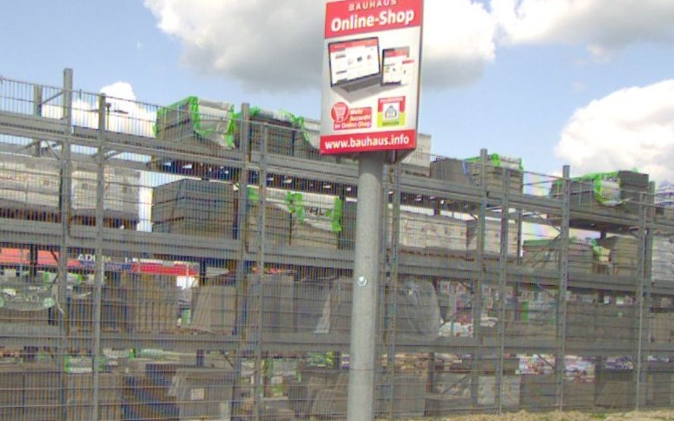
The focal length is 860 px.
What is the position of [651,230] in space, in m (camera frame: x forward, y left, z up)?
(19.75, -6.46, -0.51)

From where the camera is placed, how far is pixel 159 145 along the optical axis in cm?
1119

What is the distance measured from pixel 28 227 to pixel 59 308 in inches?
41.6

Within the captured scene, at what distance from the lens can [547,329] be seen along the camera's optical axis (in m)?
16.2

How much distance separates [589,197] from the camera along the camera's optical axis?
1817cm

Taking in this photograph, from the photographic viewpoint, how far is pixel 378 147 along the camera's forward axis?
7819 millimetres

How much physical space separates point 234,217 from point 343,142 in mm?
5353

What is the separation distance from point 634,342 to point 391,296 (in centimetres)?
632

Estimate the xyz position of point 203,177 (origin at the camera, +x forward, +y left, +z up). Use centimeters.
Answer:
(1214, 188, 46)

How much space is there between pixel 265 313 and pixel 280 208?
68.4 inches

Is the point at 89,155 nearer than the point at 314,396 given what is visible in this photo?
Yes

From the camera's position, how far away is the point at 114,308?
10691 mm

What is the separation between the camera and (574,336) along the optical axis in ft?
54.3

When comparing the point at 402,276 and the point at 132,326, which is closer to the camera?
the point at 132,326

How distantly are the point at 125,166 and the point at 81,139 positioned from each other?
679mm

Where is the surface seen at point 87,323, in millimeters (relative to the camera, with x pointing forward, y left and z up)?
(10315, 3093, -1324)

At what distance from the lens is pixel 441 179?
14.8 m

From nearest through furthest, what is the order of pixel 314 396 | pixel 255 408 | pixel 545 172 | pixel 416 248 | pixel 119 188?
pixel 119 188 < pixel 255 408 < pixel 314 396 < pixel 416 248 < pixel 545 172

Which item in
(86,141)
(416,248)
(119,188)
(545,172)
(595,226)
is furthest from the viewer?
(595,226)

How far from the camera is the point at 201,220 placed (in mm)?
11683

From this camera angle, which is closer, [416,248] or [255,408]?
[255,408]

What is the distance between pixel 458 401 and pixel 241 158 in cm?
570

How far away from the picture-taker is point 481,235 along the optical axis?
52.9ft
